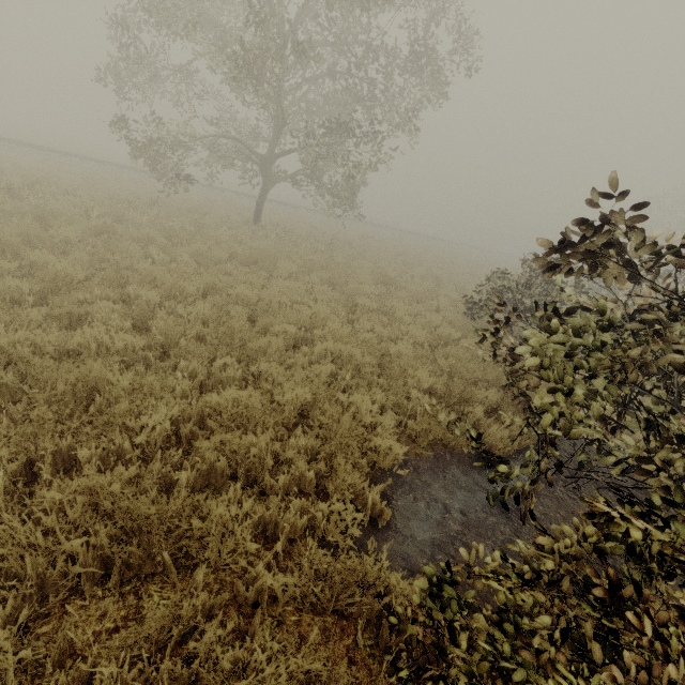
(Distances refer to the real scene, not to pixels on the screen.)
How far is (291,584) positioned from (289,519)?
0.56m

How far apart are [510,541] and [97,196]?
16.8 m

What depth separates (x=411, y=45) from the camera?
1288 centimetres

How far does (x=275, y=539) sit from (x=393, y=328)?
6.69 m

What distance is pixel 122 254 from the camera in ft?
24.9

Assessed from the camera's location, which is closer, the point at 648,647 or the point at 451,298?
the point at 648,647

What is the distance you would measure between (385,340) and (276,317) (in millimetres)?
2672

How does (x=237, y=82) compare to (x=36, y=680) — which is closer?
(x=36, y=680)

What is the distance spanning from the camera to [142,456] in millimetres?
3541

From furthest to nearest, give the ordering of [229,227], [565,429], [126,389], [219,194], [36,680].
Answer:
[219,194], [229,227], [126,389], [565,429], [36,680]

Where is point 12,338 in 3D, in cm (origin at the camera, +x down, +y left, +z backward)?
(-4, 386, -401)

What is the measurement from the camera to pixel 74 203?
1199 centimetres

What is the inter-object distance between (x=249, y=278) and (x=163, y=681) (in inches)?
305

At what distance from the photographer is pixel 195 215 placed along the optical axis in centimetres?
1525

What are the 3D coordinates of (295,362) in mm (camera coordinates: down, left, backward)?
(342, 804, -5914)

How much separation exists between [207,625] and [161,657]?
15.8 inches

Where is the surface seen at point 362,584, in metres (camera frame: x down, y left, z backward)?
(1.96, -0.16, -2.78)

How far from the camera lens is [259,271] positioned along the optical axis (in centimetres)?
1127

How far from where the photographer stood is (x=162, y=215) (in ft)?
44.8

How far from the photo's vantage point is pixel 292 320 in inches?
286

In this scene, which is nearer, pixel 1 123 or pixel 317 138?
pixel 317 138

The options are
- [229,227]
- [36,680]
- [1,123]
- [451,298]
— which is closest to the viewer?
[36,680]

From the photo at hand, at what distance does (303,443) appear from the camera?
3893 millimetres
